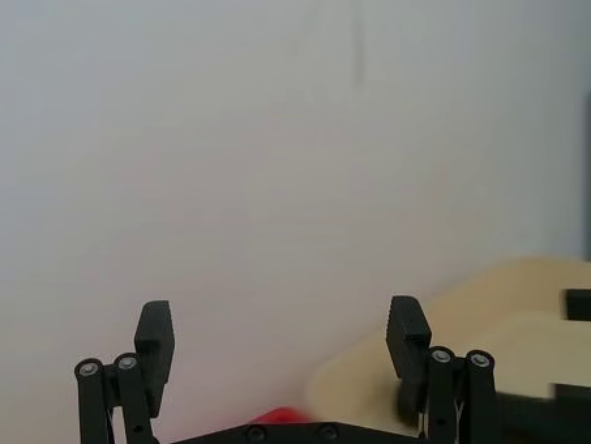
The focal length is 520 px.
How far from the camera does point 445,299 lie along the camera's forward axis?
584 mm

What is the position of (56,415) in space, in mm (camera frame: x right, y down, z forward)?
(-165, 134, 338)

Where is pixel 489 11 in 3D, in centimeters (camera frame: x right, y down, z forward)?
(20.9, -22.7, 57.7)

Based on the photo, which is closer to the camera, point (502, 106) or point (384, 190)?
point (384, 190)

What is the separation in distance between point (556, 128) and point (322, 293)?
0.46m

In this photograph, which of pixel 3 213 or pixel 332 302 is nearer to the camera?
pixel 3 213

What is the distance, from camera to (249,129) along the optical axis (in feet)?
1.31

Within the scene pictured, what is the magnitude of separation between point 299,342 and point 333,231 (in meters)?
0.11

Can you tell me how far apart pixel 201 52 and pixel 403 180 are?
256 mm

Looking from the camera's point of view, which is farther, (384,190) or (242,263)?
(384,190)

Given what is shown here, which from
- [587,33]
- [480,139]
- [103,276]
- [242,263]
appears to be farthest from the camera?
[587,33]

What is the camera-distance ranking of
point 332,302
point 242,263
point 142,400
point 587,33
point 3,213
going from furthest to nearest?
1. point 587,33
2. point 332,302
3. point 242,263
4. point 3,213
5. point 142,400

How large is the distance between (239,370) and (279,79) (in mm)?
246

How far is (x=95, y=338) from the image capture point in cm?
35.1

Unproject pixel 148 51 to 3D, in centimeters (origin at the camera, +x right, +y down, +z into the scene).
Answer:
(-9.7, -11.2, 33.9)

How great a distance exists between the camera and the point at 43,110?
0.30 metres

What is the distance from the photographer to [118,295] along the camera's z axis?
0.36 meters

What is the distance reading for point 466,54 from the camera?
56.2 cm

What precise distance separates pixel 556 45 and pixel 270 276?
51.5 centimetres

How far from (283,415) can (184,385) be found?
0.09 meters

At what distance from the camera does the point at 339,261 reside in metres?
0.50

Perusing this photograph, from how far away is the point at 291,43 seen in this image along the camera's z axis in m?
0.41

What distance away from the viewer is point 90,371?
0.15 m
